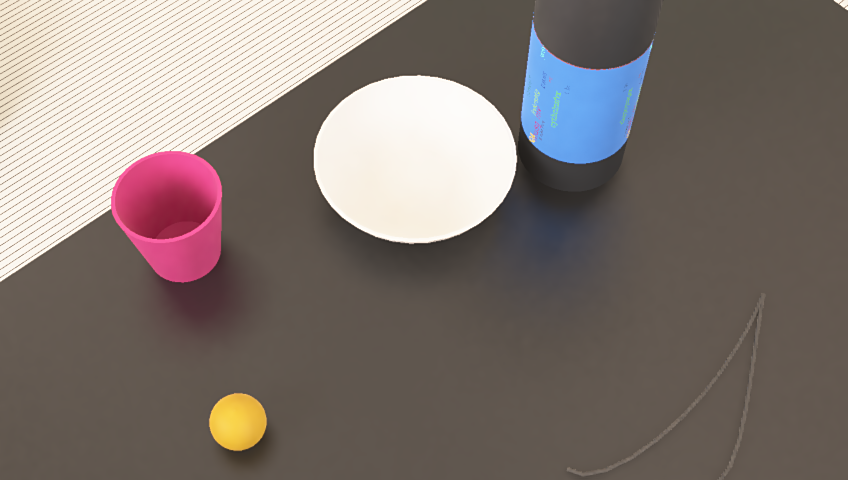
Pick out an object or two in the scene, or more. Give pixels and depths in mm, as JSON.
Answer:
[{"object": "bowl", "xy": [415, 159], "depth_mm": 964}]

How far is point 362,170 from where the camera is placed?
95.7 centimetres

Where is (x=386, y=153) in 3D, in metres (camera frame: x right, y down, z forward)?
(-0.031, -0.071, 0.967)

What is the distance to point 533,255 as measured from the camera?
3.025ft

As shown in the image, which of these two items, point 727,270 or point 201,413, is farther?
point 727,270

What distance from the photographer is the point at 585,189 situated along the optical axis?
952 millimetres

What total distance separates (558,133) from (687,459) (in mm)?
259

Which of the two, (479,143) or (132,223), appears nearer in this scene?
(132,223)

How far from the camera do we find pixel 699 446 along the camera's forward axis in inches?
33.08

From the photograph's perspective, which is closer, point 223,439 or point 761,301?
point 223,439

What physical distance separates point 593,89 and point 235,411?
1.115ft

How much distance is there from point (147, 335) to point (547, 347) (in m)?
0.30

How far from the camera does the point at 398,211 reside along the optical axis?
36.93 inches

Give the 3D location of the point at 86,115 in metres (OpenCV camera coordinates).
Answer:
(-0.587, -0.216, 2.038)

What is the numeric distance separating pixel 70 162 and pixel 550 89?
1.32 m

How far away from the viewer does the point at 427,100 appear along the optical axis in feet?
3.18

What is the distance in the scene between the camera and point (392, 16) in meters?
2.16

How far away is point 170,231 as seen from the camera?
3.043 ft
